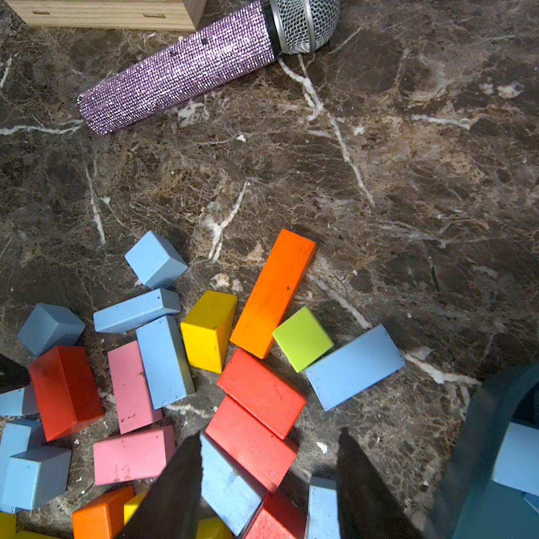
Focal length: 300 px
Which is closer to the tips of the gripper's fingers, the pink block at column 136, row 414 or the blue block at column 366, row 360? the blue block
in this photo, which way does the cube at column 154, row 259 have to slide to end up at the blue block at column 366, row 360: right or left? right
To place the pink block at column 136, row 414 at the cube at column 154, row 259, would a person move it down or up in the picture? up
